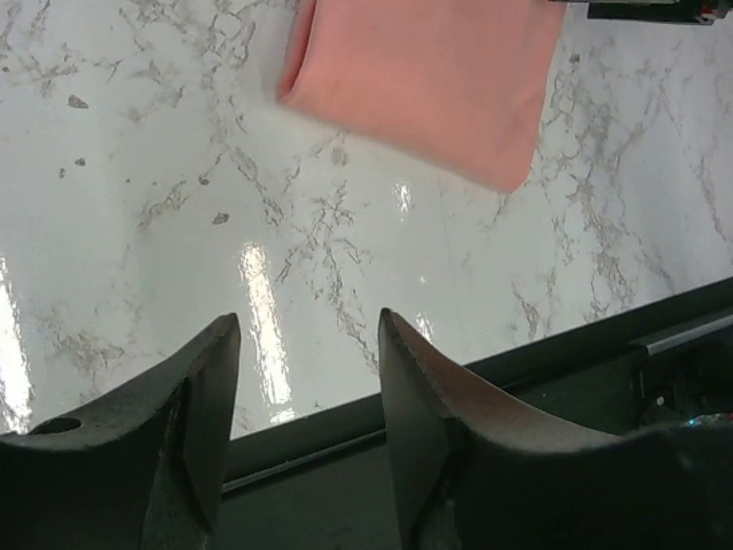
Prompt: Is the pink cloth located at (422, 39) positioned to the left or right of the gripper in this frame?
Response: Right.

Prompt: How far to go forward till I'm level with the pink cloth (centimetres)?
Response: 24.6 cm.

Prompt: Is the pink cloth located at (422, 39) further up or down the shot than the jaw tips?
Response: Up.

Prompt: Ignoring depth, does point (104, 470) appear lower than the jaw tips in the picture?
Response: Yes.

